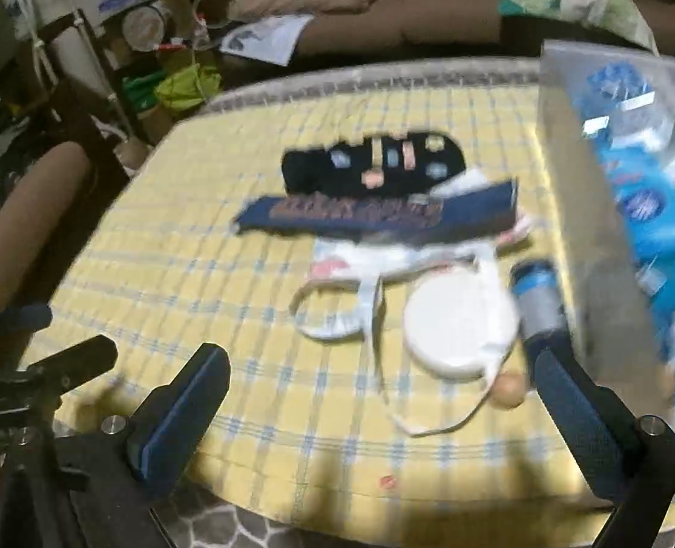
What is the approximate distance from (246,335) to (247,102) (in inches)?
18.59

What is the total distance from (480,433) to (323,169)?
274 millimetres

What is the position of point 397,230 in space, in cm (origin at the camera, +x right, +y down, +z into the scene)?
(5.0, -3.6, 30.6)

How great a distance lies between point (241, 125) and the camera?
0.538 metres

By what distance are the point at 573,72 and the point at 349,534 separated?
0.457 m

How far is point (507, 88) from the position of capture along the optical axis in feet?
1.455

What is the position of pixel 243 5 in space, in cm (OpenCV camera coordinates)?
(-34.9, -88.0, 99.0)

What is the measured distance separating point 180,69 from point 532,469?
1574mm

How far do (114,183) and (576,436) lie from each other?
1.158 m

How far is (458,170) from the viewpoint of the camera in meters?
0.330

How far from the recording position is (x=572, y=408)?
0.078 meters

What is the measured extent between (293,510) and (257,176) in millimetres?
358

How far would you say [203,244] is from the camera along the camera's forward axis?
0.380 metres

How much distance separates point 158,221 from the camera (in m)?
0.432

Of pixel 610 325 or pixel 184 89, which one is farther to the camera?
pixel 184 89

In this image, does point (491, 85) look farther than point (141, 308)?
Yes

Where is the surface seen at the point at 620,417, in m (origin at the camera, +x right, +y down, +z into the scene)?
(0.062, 0.035, 0.062)

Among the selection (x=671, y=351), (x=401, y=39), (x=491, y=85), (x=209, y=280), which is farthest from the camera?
(x=401, y=39)

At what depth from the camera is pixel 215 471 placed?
228 millimetres

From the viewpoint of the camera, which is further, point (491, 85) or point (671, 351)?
point (491, 85)

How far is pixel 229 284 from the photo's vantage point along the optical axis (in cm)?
33.3

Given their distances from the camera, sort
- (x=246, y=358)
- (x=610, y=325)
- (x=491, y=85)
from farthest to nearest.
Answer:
(x=491, y=85)
(x=246, y=358)
(x=610, y=325)

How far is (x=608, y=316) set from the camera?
162 mm
